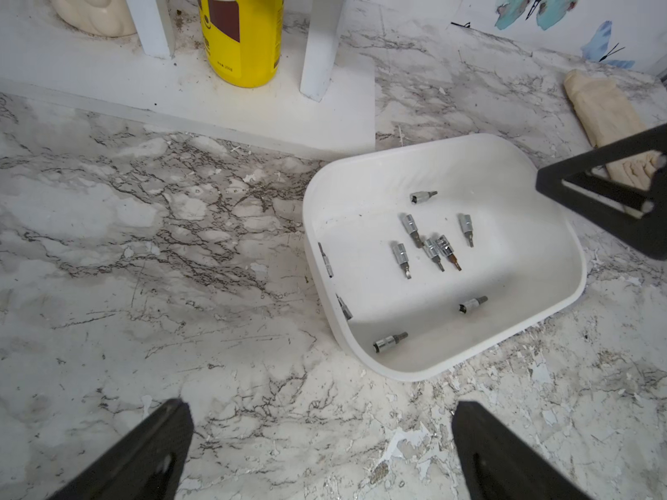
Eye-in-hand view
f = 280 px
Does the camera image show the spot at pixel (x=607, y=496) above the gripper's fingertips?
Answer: No
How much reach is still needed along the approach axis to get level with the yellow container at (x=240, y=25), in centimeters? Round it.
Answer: 22cm
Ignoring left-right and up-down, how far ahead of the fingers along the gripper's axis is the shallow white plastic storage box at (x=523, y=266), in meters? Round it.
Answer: 0.21m
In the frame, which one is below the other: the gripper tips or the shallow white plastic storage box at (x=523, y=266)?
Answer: The gripper tips
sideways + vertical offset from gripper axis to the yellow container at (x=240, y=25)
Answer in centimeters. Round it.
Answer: Left by 7cm, up by 14cm
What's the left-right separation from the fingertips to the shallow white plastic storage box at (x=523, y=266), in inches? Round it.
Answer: Right by 9in
